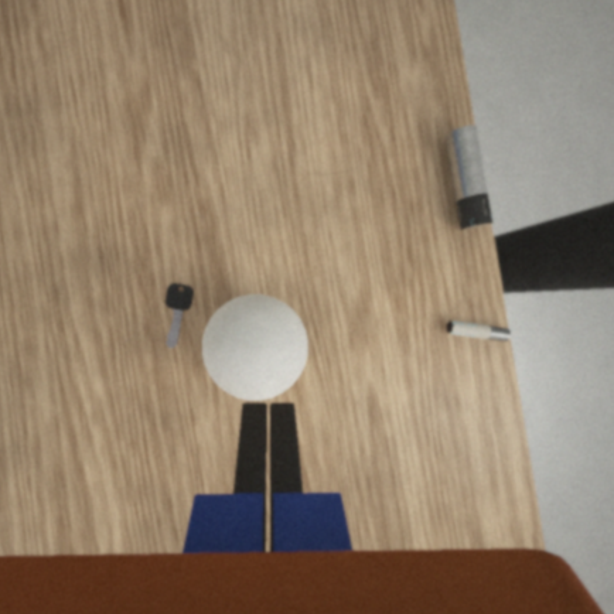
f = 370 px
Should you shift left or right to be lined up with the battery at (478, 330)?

Right

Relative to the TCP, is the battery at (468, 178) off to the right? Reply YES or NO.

YES

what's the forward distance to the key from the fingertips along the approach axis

4.6 inches

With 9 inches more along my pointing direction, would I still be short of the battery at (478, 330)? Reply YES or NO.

NO

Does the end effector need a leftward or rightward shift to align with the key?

Left

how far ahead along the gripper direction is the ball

2.0 inches

